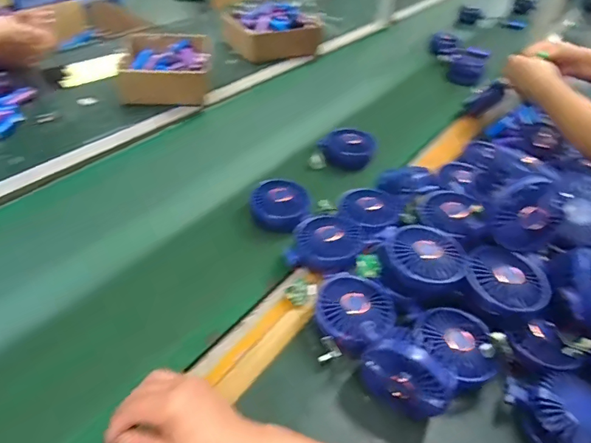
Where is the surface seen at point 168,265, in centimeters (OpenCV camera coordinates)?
(-21.4, 7.2, 73.0)

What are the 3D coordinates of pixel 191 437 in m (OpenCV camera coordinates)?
(-0.088, 0.181, 0.373)

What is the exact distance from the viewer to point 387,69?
1.476m

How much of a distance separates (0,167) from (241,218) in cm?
43.3

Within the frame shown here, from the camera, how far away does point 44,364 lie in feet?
1.988

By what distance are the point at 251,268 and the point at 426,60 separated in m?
0.961

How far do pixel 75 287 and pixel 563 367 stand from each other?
0.647m

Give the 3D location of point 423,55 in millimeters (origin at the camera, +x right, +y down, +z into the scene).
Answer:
(391, -513, 1348)

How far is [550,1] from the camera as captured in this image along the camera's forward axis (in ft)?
4.289

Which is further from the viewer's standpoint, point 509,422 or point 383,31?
point 383,31

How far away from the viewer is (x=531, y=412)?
0.462 meters

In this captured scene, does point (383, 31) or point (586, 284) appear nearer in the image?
point (586, 284)

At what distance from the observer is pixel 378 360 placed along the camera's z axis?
0.447m

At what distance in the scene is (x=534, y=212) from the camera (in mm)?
505

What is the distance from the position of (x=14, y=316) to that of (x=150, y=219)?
237 millimetres

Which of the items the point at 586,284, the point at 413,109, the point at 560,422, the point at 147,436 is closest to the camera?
the point at 147,436

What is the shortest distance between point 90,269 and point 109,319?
0.083 meters

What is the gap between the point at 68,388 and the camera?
61.6 cm

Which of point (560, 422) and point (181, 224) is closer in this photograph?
point (560, 422)

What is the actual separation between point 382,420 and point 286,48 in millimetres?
892

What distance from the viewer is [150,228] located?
2.380ft

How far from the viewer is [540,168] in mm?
578

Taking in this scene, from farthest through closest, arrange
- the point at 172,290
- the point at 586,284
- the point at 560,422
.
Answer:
1. the point at 172,290
2. the point at 586,284
3. the point at 560,422
